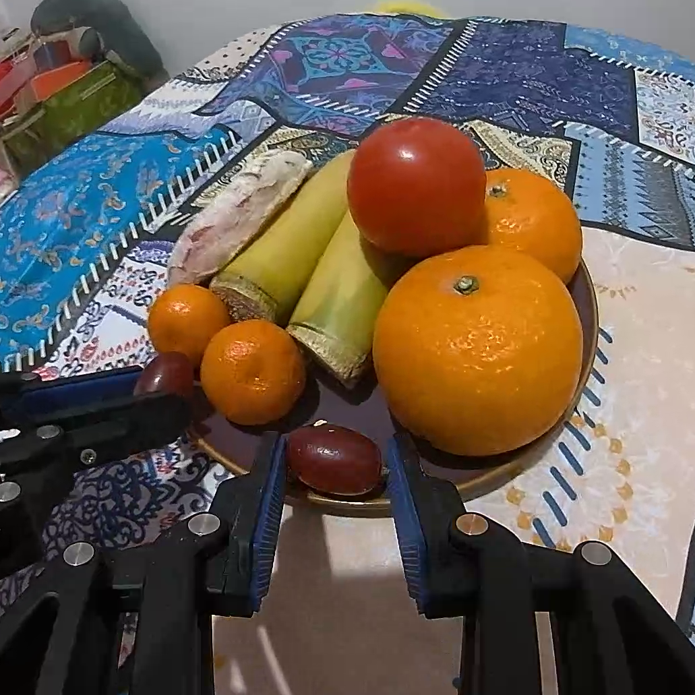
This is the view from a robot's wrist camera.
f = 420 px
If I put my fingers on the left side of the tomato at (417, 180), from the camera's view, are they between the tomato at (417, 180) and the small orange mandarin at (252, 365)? yes
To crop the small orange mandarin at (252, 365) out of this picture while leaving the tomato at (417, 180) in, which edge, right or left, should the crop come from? left
